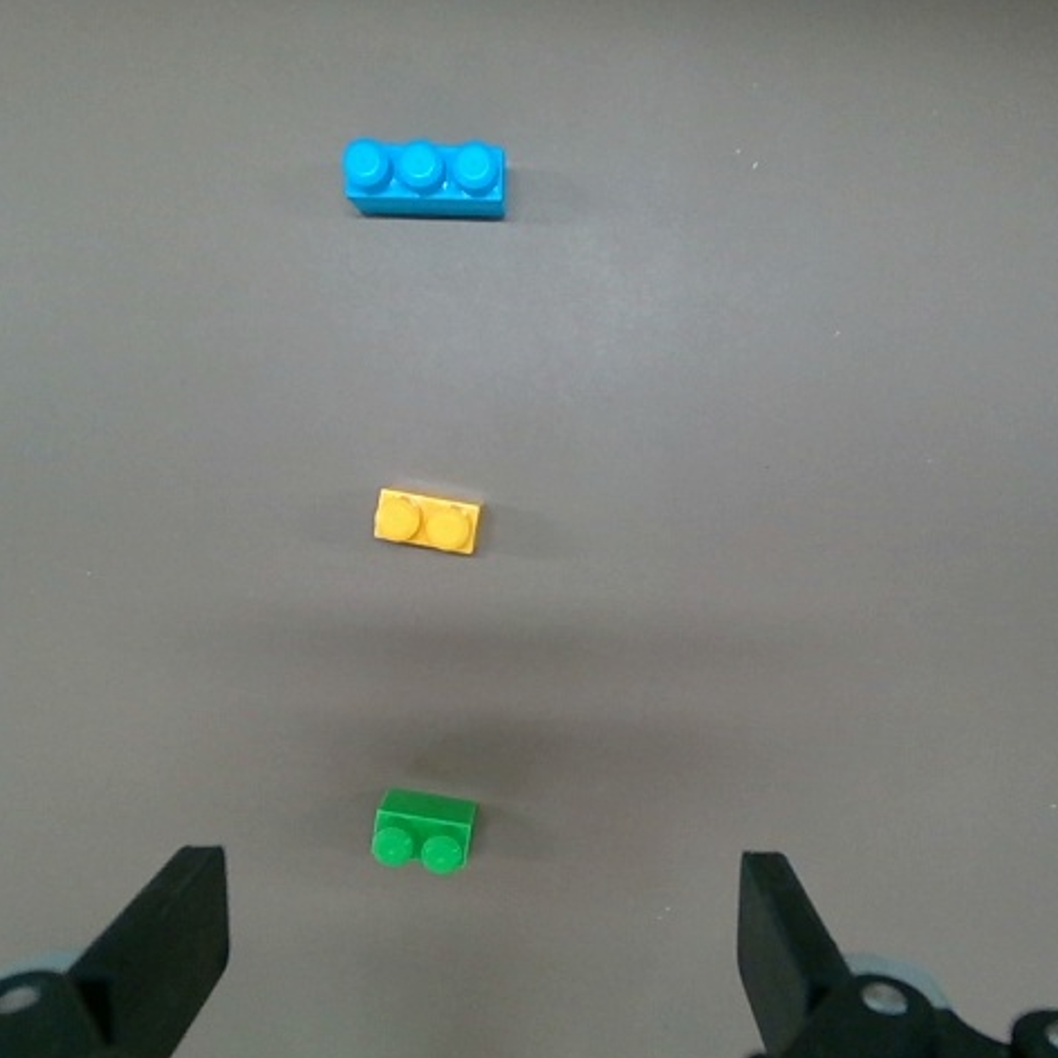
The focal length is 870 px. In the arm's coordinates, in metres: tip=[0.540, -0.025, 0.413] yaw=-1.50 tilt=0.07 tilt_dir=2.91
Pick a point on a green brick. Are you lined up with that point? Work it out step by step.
Green brick: at (429, 828)
Going straight down, the gripper lands at: (539, 539)
Error right in the image ~ -0.075 m
Error up in the image ~ -0.183 m
Image right, in the arm's axes = (cos(yaw), sin(yaw)) = (cos(-1.50), sin(-1.50)) = (0.071, -0.997)
Image up, in the arm's axes = (-sin(yaw), cos(yaw)) = (0.997, 0.071)
Move = error right * image right + error up * image up = -0.075 * (0.071, -0.997) + (-0.183) * (0.997, 0.071) = (-0.188, 0.062) m
Target = tip + move = (0.540, -0.025) + (-0.188, 0.062) = (0.352, 0.037) m
Length of the move = sqrt((-0.188)**2 + 0.062**2) = 0.198 m
Lined up (within 0.02 m)? 0.198 >= 0.02, so no
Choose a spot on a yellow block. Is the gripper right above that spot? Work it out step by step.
Yellow block: at (409, 518)
Going straight down, the gripper lands at: (539, 539)
Error right in the image ~ -0.079 m
Error up in the image ~ 0.021 m
Image right, in the arm's axes = (cos(yaw), sin(yaw)) = (cos(-1.50), sin(-1.50)) = (0.071, -0.997)
Image up, in the arm's axes = (-sin(yaw), cos(yaw)) = (0.997, 0.071)
Move = error right * image right + error up * image up = -0.079 * (0.071, -0.997) + 0.021 * (0.997, 0.071) = (0.015, 0.080) m
Target = tip + move = (0.540, -0.025) + (0.015, 0.080) = (0.555, 0.055) m
Length of the move = sqrt(0.015**2 + 0.080**2) = 0.081 m
Lined up (within 0.02 m)? 0.081 >= 0.02, so no
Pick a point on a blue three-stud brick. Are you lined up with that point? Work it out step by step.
Blue three-stud brick: at (418, 178)
Going straight down, the gripper lands at: (539, 539)
Error right in the image ~ -0.067 m
Error up in the image ~ 0.222 m
Image right, in the arm's axes = (cos(yaw), sin(yaw)) = (cos(-1.50), sin(-1.50)) = (0.071, -0.997)
Image up, in the arm's axes = (-sin(yaw), cos(yaw)) = (0.997, 0.071)
Move = error right * image right + error up * image up = -0.067 * (0.071, -0.997) + 0.222 * (0.997, 0.071) = (0.217, 0.083) m
Target = tip + move = (0.540, -0.025) + (0.217, 0.083) = (0.757, 0.058) m
Length of the move = sqrt(0.217**2 + 0.083**2) = 0.232 m
Lined up (within 0.02 m)? 0.232 >= 0.02, so no
